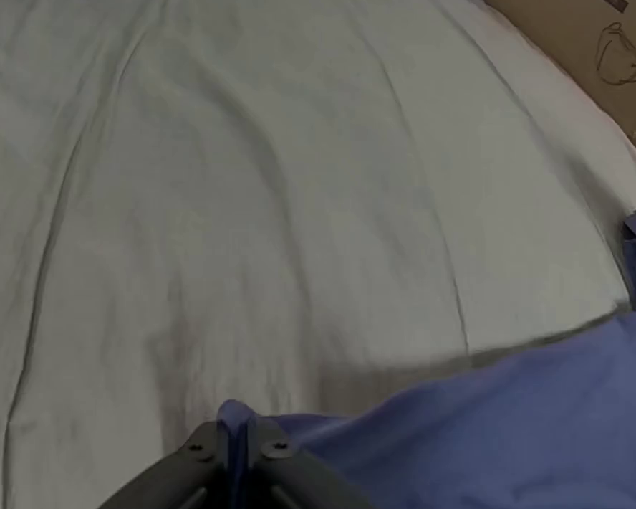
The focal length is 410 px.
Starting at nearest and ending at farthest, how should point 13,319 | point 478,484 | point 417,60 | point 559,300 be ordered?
point 13,319
point 478,484
point 559,300
point 417,60

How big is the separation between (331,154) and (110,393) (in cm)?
23.2

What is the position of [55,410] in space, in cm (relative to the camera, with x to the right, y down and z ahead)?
(-12.1, 7.5, 15.5)

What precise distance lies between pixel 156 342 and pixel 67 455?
0.07 metres

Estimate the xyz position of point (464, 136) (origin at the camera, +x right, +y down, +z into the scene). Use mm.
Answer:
(153, -118, 394)

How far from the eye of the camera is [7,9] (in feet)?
1.19

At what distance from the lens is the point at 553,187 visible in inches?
15.66

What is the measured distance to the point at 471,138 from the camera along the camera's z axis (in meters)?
0.40

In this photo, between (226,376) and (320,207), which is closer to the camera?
(226,376)

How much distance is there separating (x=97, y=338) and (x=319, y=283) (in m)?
0.13

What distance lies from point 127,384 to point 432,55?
0.54m

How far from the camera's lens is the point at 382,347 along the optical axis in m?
0.23

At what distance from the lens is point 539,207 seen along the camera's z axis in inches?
14.29

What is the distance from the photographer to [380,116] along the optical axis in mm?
369

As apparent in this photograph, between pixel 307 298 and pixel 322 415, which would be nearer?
pixel 322 415

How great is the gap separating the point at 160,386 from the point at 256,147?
0.616 feet

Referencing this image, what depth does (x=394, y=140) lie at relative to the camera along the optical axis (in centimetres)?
35.1

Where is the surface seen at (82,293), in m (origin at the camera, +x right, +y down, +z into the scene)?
(-0.125, 0.021, 0.192)

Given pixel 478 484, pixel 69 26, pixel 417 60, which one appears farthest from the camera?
pixel 417 60

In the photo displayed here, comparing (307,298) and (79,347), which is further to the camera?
(307,298)

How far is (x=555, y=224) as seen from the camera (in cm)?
35.7

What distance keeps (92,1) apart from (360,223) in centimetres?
45.2

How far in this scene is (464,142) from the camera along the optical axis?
38.7 centimetres
